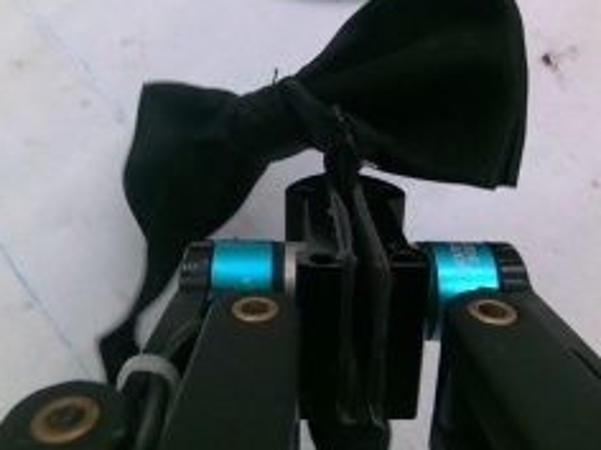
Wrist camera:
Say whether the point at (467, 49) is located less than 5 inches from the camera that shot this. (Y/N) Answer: Y
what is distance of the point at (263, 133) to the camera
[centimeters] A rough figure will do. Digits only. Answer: 12
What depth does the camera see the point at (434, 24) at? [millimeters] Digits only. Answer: 95
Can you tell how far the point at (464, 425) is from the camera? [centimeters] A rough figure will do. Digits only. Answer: 7
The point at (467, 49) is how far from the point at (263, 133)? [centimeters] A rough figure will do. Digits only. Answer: 4
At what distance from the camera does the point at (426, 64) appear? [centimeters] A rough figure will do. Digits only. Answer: 9
